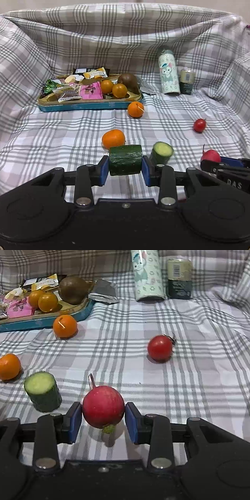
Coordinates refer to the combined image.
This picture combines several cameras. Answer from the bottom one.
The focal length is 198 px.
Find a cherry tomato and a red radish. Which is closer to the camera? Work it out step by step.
Cherry tomato: pixel (160, 347), depth ≈ 24.5 cm
Red radish: pixel (104, 406), depth ≈ 13.0 cm
Comparison: 13.0 < 24.5
Closer: red radish
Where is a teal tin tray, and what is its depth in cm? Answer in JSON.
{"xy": [31, 324], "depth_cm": 36.7}
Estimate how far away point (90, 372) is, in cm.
25.8
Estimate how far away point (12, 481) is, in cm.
4.4
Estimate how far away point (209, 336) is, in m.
0.287
